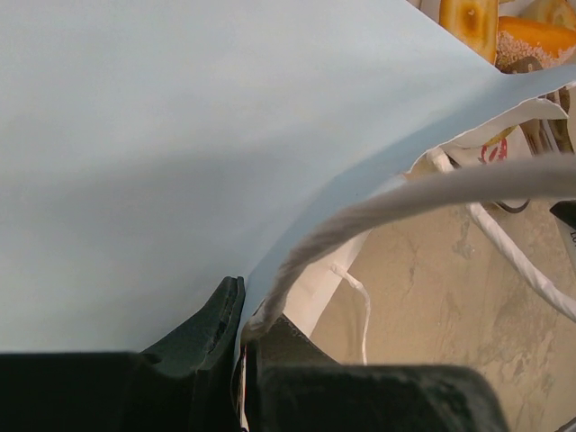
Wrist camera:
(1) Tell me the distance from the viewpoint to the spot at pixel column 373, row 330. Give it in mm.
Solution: Approx. 347 mm.
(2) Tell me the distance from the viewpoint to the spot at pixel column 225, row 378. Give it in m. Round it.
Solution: Approx. 0.08 m.
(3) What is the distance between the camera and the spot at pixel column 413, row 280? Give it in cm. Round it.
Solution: Approx. 38 cm.
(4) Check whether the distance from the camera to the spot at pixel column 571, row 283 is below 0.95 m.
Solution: Yes.
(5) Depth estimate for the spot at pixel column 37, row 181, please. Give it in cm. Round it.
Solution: Approx. 21 cm.
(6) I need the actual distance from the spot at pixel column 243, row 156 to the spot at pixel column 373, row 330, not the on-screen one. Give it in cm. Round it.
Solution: Approx. 20 cm.
